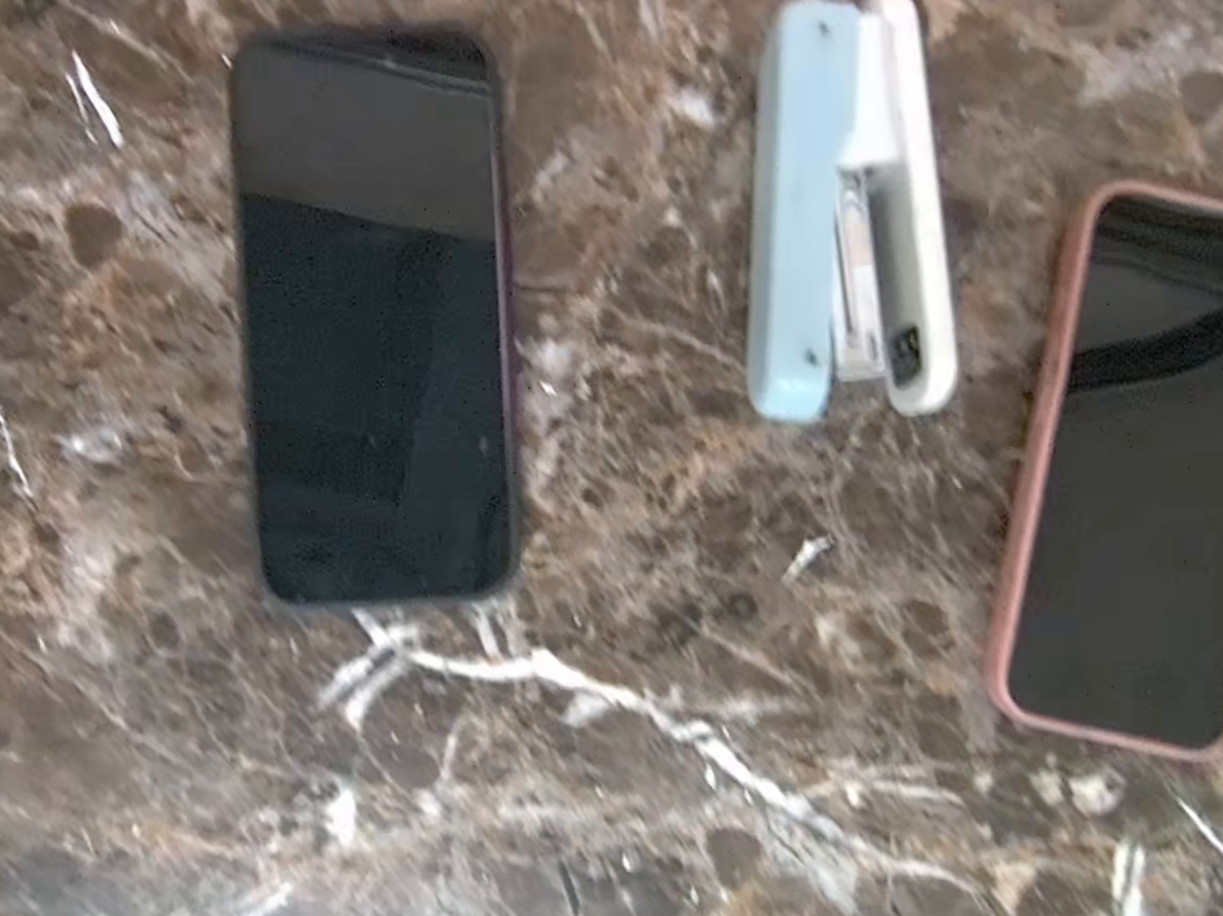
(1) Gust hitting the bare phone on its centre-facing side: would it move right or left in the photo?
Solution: left
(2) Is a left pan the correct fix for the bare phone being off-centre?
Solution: yes
